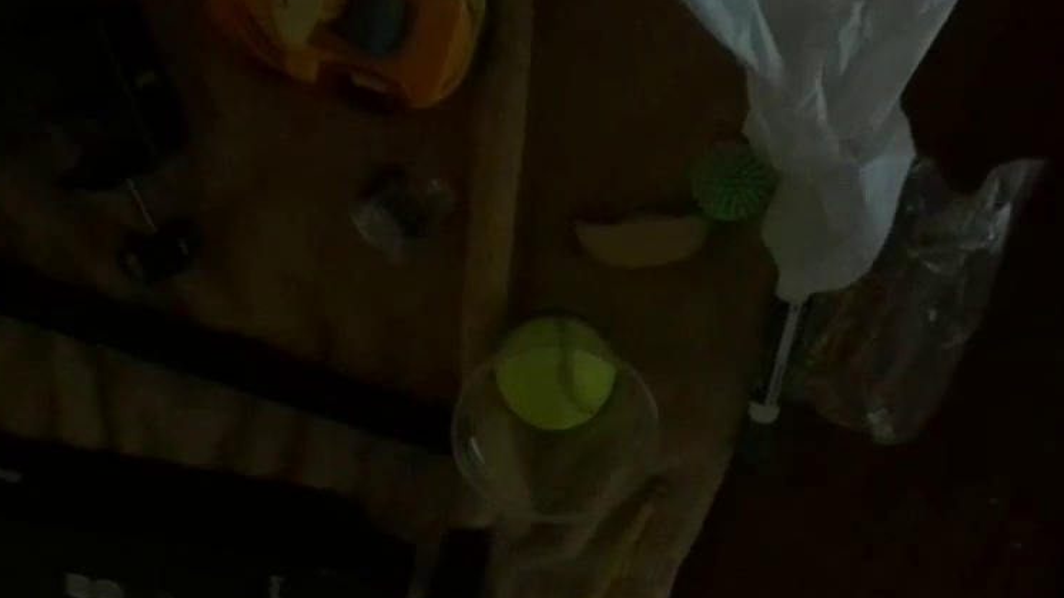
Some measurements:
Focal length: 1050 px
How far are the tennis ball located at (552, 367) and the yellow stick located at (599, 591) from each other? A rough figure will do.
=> Roughly 19 cm in a straight line.
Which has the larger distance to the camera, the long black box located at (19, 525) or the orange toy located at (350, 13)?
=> The long black box is further away.
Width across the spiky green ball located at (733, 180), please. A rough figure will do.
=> I'd put it at 4 cm.
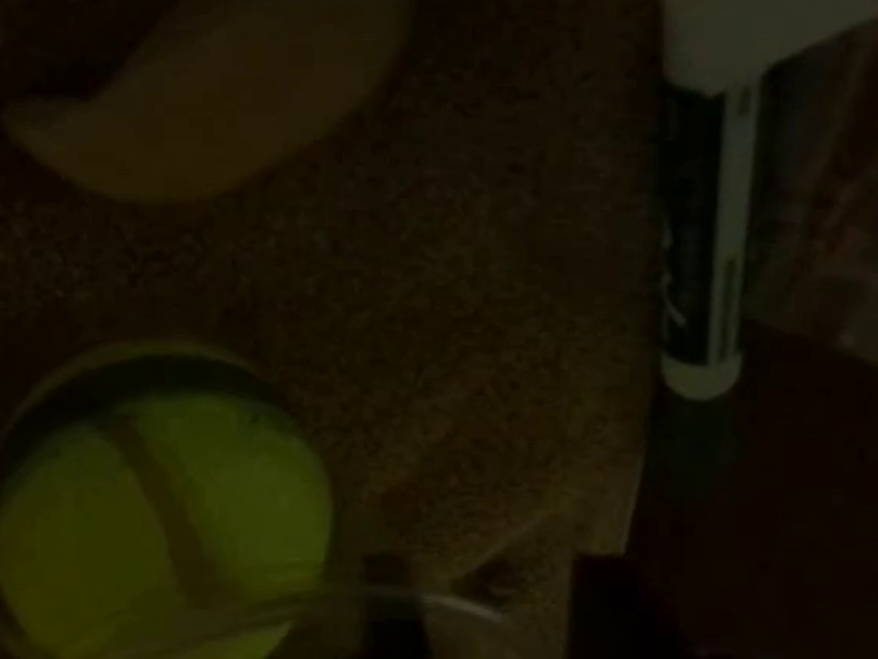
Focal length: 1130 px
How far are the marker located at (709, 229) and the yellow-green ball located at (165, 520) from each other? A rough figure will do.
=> Roughly 12 cm in a straight line.
